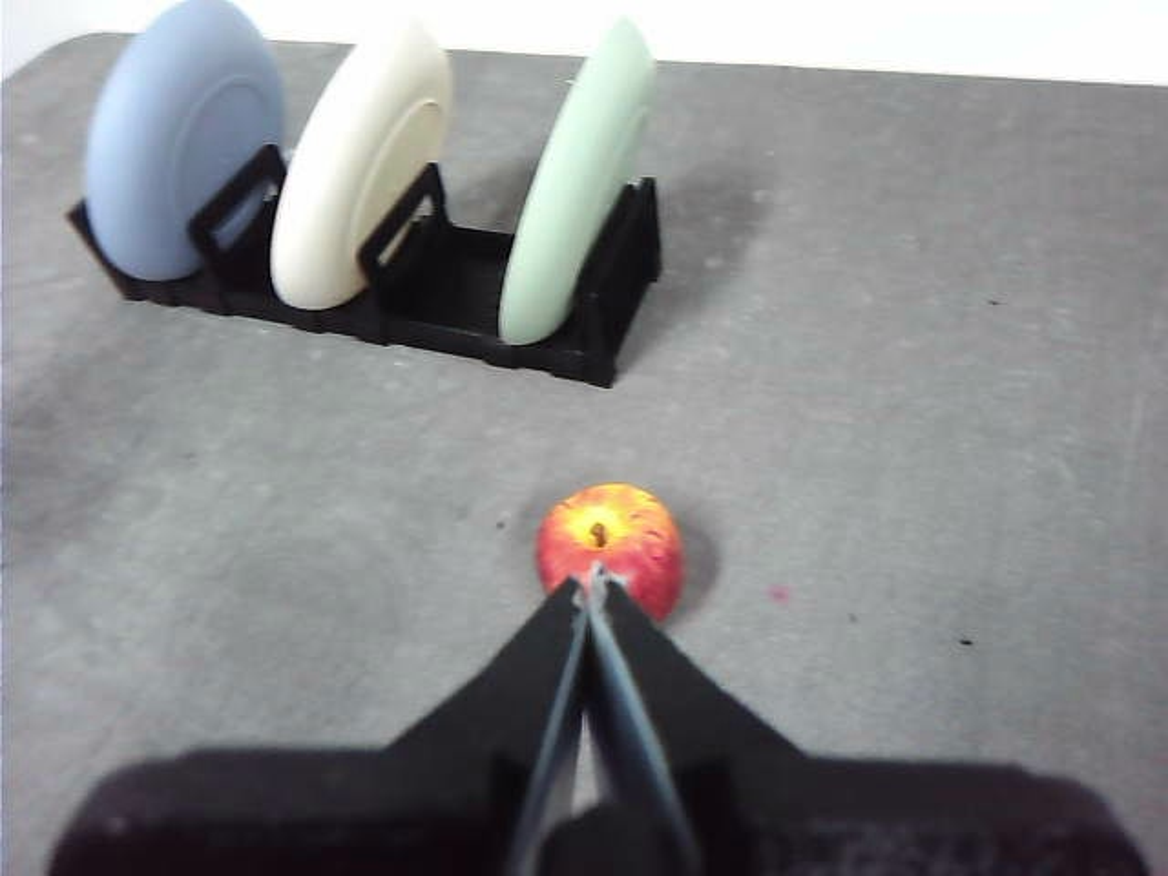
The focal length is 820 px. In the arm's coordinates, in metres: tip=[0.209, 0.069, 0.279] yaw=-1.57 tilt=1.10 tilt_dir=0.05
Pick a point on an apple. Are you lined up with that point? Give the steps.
Apple: at (614, 542)
Going straight down, the gripper lands: below the image
Gap right in the image ~ -0.009 m
Gap up in the image ~ 0.148 m
Image right, in the arm's axes = (cos(yaw), sin(yaw)) = (cos(-1.57), sin(-1.57)) = (0.001, -1.000)
Image up, in the arm's axes = (-sin(yaw), cos(yaw)) = (1.000, 0.001)
Move = gap right * image right + gap up * image up = -0.009 * (0.001, -1.000) + 0.148 * (1.000, 0.001) = (0.148, 0.009) m
New position = tip + move = (0.209, 0.069) + (0.148, 0.009) = (0.357, 0.078) m
Distance to move = sqrt(0.148**2 + 0.009**2) = 0.148 m
Lined up (within 0.02 m)? 0.148 >= 0.02, so no
